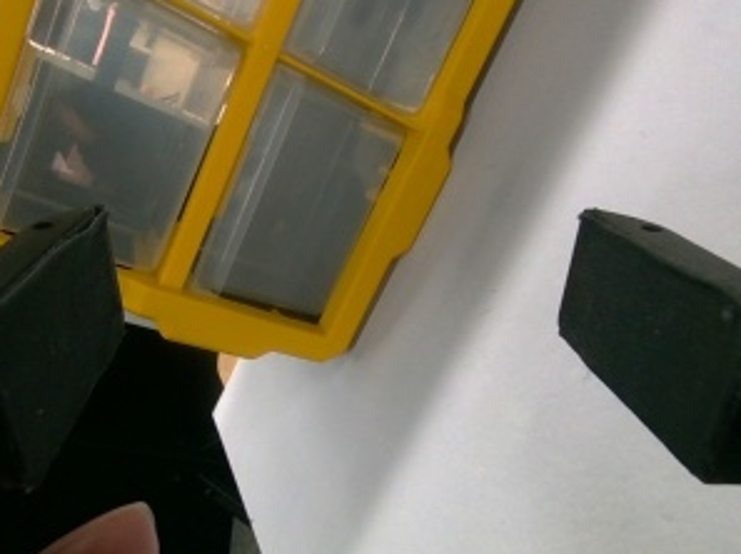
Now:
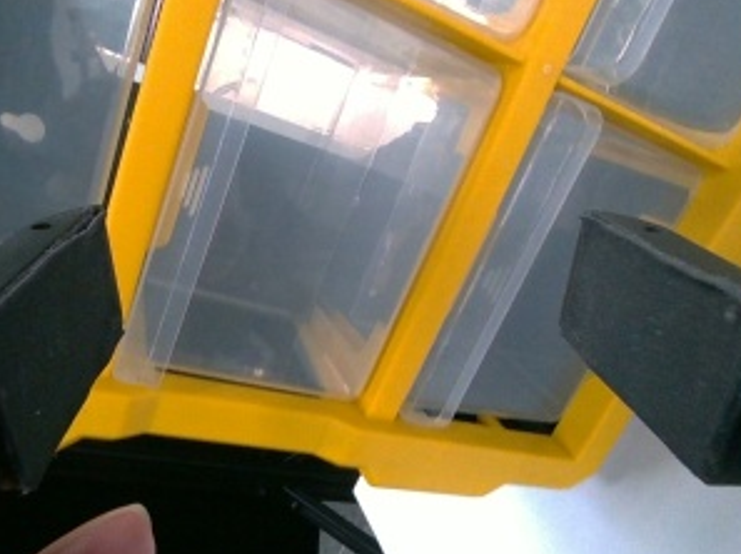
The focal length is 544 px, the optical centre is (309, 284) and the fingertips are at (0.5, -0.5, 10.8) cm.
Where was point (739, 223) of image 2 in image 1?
[420, 168]
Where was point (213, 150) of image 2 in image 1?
[36, 76]
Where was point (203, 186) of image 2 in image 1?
[28, 98]
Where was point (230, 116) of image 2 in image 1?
[48, 55]
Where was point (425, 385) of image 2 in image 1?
[203, 263]
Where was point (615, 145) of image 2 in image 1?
[331, 106]
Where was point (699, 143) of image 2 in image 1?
[393, 110]
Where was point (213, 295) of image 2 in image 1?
[32, 197]
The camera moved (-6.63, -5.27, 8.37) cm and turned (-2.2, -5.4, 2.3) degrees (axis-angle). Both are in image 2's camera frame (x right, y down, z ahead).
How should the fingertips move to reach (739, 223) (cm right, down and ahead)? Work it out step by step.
In image 1: (420, 168)
Lens distortion: small
With the camera's turn undone = (420, 168) rotated by (2.2, 5.4, -2.3) degrees = (471, 137)
Disparity in x = 471 - 739 = -268 px
Pixels from centre = 471 - 309 = 162 px
Depth = (focal length * move right - pixels from centre * move ahead) / disparity = (544 * (-6.63) - 162 * 8.37) / (-268) = (-3606.72 - 1355.94) / (-268) = -4962.66 / (-268) = 18.5 cm
Right of the camera ~ 14.8 cm
Down from the camera ~ -2.1 cm
From the fingertips = (right, down, depth) - fingertips = (14.8, -2.1, 18.5) - (0.5, -0.5, 10.8) = (14.3, -1.6, 7.7) cm
Between the fingers? no
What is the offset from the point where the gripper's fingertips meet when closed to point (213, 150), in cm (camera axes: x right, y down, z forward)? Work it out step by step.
In image 1: (36, 76)
Lens distortion: small
With the camera's turn undone = (36, 76) rotated by (2.2, 5.4, -2.3) degrees = (86, 71)
Disparity in x = 86 - 213 = -127 px
Pixels from centre = 86 - 309 = -223 px
Depth = (focal length * move right - pixels from centre * move ahead) / disparity = (544 * (-6.63) - (-223) * 8.37) / (-127) = (-3606.72 - (-1866.51)) / (-127) = -1740.21 / (-127) = 13.7 cm
Right of the camera = (x - centre x) * depth / focal length = (213 - 309) * 13.7 / 544 = -2.4 cm
Down from the camera = (y - centre y) * depth / focal length = (150 - 284) * 13.7 / 544 = -3.4 cm
From the fingertips = (right, down, depth) - fingertips = (-2.4, -3.4, 13.7) - (0.5, -0.5, 10.8) = (-2.9, -2.9, 2.9) cm
Between the fingers? no
